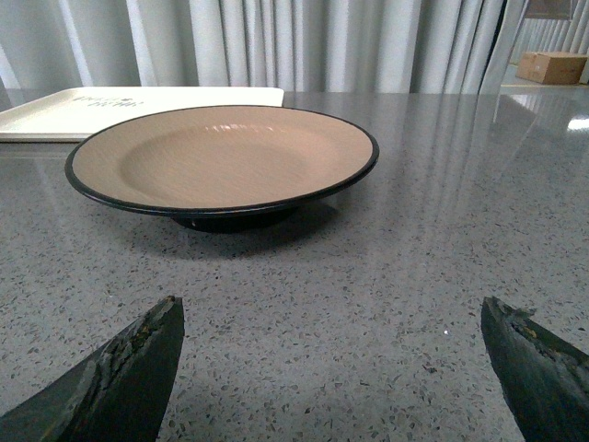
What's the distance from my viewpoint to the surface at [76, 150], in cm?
25.9 centimeters.
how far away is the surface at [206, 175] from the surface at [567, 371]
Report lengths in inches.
Straight line: 10.8 inches.
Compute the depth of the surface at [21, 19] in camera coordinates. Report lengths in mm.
Looks like 660 millimeters.
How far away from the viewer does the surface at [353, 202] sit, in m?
Roughly 0.298 meters.
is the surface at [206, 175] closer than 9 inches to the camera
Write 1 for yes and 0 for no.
0
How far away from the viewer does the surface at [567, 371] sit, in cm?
About 7.1 centimeters.
